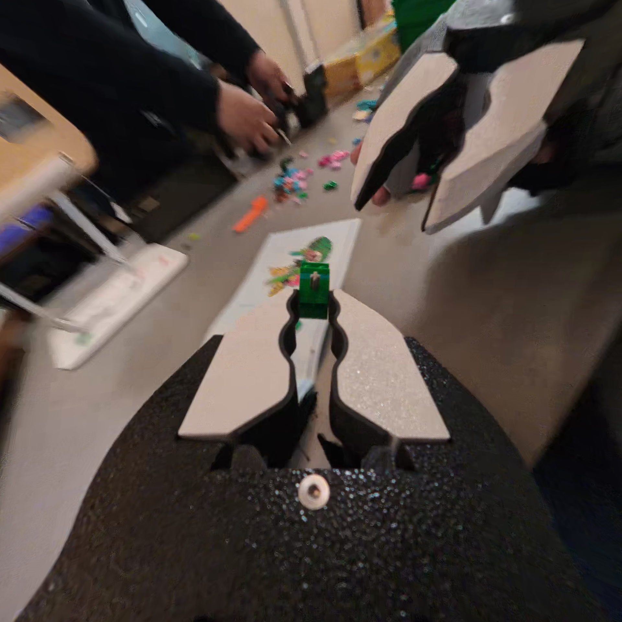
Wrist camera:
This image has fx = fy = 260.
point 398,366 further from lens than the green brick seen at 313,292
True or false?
False

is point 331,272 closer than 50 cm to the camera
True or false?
True

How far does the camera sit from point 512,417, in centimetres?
The camera is 13.3 cm from point 512,417.

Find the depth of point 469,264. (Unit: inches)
The camera is 7.9 in from point 469,264.

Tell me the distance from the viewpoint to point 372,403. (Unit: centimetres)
Close to 7.1 cm.

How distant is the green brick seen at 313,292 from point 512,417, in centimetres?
Just about 11.9 cm.

